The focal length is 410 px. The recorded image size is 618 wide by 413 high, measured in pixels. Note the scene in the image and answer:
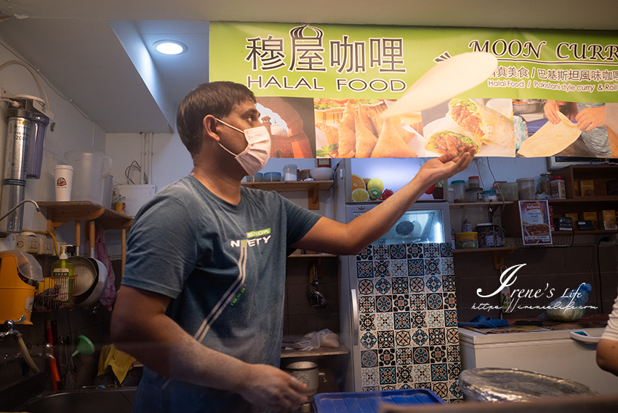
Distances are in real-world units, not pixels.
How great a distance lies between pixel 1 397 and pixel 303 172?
3.15 metres

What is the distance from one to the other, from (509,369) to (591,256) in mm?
4093

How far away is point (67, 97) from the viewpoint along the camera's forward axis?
3025 mm

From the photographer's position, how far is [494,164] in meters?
4.16

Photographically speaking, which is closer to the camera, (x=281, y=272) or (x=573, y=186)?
(x=281, y=272)

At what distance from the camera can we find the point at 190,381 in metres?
0.79

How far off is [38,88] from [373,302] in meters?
2.78

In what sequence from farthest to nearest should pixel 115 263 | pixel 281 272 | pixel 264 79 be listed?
pixel 115 263, pixel 264 79, pixel 281 272

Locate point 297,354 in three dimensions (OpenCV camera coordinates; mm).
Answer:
(-91, 1188, 3283)

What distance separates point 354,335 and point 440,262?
900 millimetres

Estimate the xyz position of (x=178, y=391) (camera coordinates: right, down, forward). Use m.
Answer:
(-0.26, 0.37, 0.81)

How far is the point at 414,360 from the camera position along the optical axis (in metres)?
3.14

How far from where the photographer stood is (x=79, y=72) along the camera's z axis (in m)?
2.67

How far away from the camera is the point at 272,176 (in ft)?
12.3

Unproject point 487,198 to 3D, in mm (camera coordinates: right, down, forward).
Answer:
(1724, -77, 3939)

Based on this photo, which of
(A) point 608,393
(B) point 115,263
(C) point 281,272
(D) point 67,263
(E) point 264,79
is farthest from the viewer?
(B) point 115,263

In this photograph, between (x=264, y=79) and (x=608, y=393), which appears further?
(x=264, y=79)

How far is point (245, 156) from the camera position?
3.93 feet

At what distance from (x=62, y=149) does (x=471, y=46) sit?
2.80 metres

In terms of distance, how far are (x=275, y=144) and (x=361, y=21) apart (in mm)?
742

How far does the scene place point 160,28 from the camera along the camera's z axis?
9.07 feet

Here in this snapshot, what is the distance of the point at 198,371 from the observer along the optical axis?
2.58ft

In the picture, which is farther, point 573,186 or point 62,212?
point 573,186
